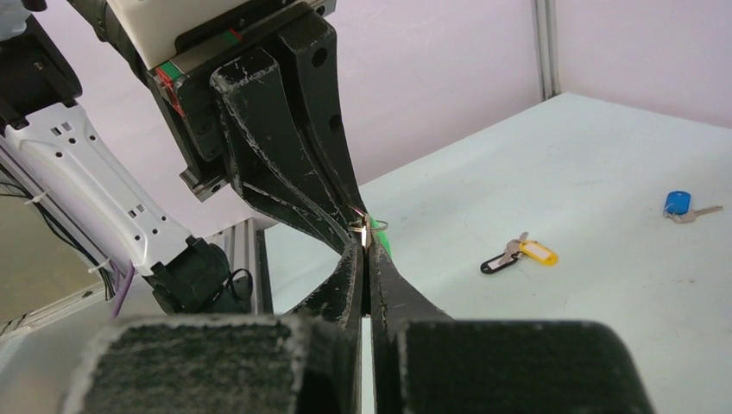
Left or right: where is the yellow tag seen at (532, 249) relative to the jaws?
right
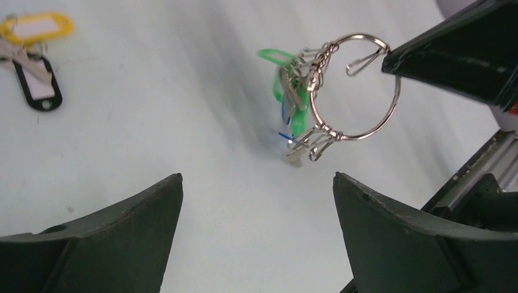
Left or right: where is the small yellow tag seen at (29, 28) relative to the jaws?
left
